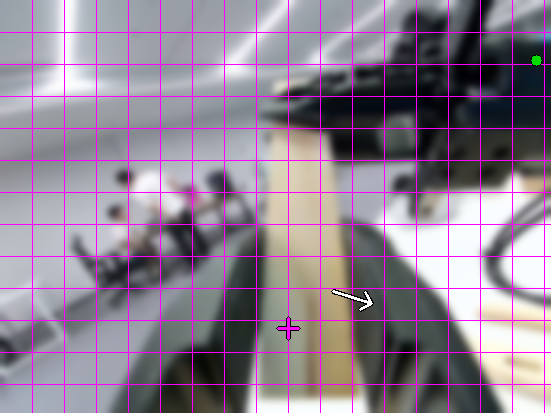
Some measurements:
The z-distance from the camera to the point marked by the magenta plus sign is 7.8 cm.
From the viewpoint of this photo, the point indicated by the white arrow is 6.1 cm away.
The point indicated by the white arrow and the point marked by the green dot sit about 13.3 cm from each other.
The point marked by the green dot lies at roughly 10.8 cm from the camera.
